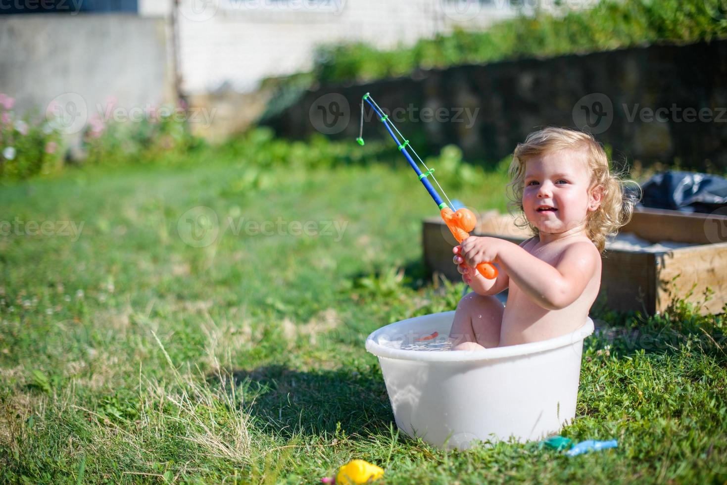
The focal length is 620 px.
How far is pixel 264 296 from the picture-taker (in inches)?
140

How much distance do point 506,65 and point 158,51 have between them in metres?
6.05

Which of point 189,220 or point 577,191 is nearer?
point 577,191

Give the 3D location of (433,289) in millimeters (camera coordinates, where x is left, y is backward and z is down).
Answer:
(-390, -3465, 262)

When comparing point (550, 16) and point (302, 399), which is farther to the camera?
point (550, 16)

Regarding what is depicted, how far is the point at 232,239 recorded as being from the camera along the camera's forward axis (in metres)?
4.86

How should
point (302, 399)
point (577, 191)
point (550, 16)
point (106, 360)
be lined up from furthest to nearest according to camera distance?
point (550, 16), point (106, 360), point (302, 399), point (577, 191)

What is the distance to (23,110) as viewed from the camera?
8992 millimetres

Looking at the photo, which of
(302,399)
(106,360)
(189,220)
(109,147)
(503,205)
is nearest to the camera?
(302,399)

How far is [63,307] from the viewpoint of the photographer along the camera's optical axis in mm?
3459

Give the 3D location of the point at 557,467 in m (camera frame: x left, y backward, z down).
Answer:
(-0.50, -1.60, 0.58)

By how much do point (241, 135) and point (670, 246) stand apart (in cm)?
812

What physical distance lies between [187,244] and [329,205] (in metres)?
1.46

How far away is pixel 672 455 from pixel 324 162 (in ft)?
20.3

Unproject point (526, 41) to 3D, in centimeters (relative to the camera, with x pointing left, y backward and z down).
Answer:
(-190, -722, -234)

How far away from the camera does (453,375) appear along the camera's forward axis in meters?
1.70

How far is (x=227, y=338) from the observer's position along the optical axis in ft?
9.50

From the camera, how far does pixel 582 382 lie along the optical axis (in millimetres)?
2137

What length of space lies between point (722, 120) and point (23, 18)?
909 cm

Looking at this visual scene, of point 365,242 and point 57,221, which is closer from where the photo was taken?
point 365,242

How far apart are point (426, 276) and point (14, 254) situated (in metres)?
3.01

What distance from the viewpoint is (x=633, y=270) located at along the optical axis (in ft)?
8.67

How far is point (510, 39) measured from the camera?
27.0 feet
